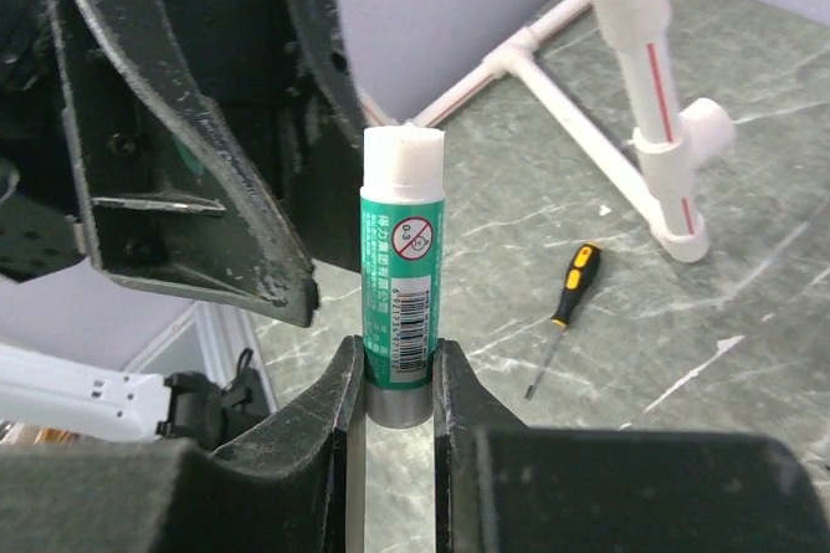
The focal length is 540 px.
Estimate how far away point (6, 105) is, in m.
0.20
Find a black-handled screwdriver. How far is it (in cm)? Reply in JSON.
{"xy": [580, 276], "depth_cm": 50.5}
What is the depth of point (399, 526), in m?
0.51
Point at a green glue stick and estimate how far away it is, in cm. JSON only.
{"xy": [400, 193], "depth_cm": 11.7}
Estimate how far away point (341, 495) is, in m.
0.07
